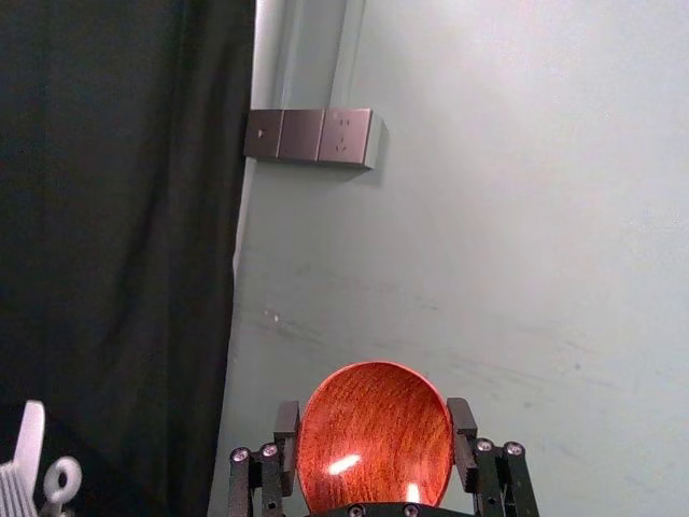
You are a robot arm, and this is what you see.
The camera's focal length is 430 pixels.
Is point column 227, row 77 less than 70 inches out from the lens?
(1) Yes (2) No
(1) Yes
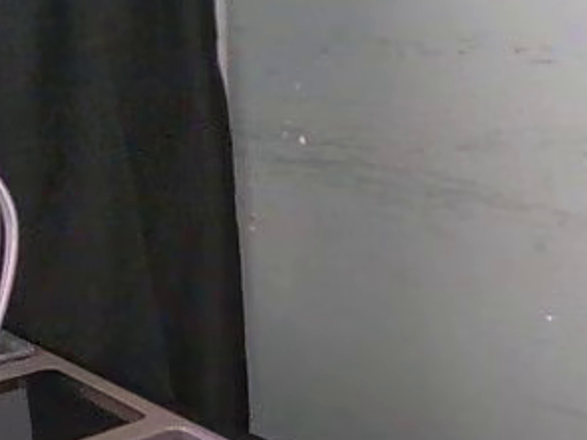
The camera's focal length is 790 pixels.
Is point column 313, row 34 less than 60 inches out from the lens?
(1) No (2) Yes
(2) Yes
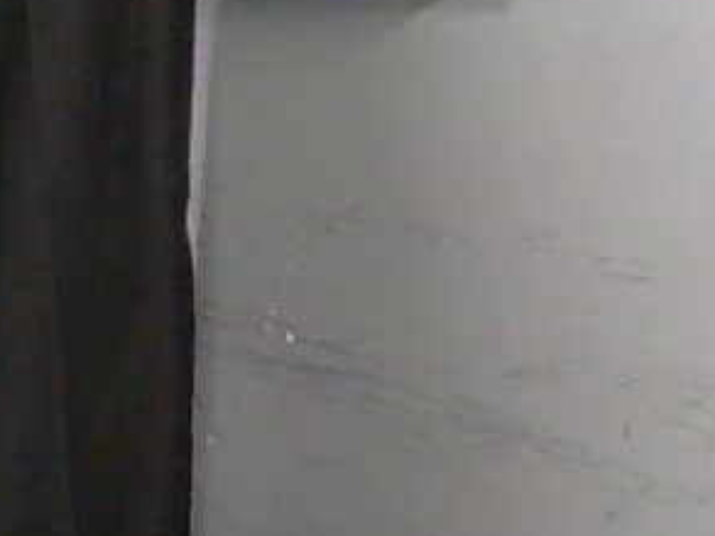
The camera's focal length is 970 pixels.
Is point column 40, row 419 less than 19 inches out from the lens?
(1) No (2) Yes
(1) No
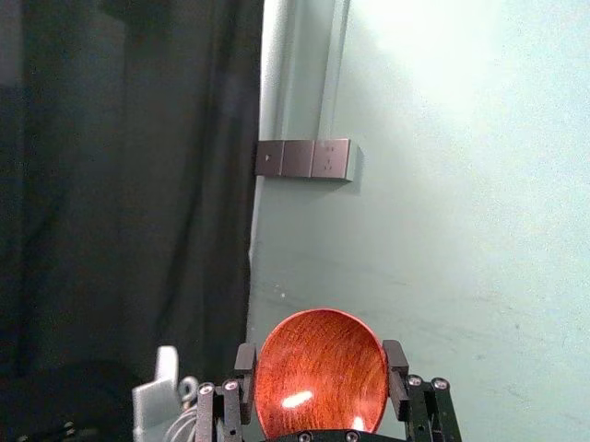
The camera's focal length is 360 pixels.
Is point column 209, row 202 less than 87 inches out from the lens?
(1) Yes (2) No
(1) Yes
